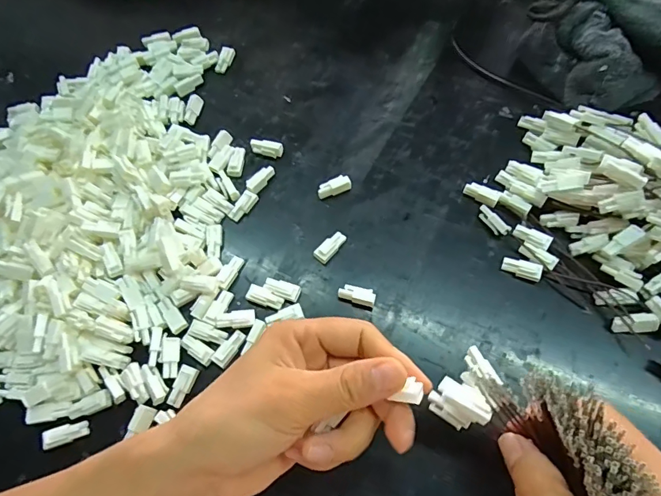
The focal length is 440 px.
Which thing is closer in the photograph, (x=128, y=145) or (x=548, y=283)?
(x=548, y=283)

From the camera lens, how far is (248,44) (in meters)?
0.414

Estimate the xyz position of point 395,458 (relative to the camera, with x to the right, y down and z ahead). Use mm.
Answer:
(37, 122, 256)

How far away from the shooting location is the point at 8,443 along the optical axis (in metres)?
0.269

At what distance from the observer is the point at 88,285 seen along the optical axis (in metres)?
0.294

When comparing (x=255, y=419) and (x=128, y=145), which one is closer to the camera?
(x=255, y=419)

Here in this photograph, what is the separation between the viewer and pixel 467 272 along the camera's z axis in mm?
307

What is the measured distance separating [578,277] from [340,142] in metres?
0.201

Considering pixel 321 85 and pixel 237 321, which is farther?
pixel 321 85

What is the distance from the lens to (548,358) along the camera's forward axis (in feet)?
0.917

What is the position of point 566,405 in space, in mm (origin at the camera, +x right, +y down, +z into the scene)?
(102, 68, 191)

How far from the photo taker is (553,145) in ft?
1.090

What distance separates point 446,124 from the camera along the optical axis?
363 mm

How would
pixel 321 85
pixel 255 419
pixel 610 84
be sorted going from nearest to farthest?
pixel 255 419
pixel 610 84
pixel 321 85

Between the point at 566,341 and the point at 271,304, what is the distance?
0.193 metres

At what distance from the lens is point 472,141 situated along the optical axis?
13.94 inches

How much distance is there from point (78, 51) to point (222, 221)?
28.3 cm

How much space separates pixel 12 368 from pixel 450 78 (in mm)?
396

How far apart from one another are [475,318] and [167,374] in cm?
20.2

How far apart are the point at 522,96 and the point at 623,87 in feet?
0.232

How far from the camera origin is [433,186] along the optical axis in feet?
1.107

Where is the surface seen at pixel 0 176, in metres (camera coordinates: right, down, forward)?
(-0.248, -0.054, 0.333)

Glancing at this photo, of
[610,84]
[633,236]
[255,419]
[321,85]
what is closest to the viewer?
[255,419]
